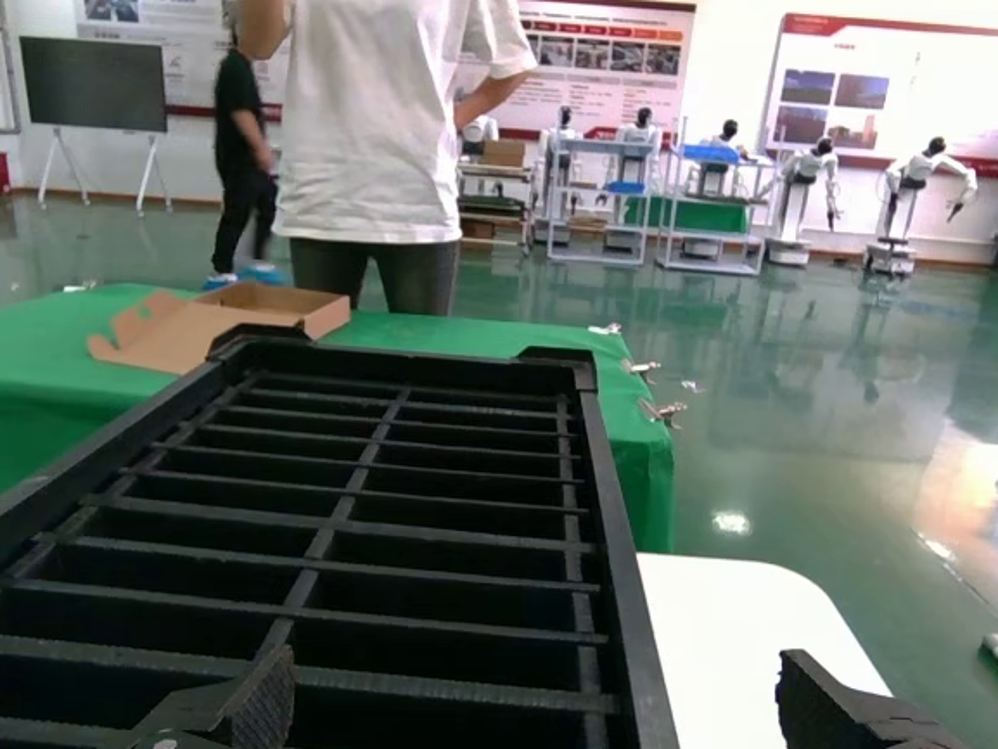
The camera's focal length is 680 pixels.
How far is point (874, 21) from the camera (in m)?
6.11
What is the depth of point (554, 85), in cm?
644.9
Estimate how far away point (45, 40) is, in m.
6.31
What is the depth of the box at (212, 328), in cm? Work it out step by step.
Actual size ≈ 44.6 cm
Edge pixels: (87, 341), (350, 314)
Size in the image = √((350 - 87)² + (341 - 314)²) = 264 px
Distance from the camera = focal length × actual size / size in the image = 680 × 44.6 / 264 = 114.9 cm
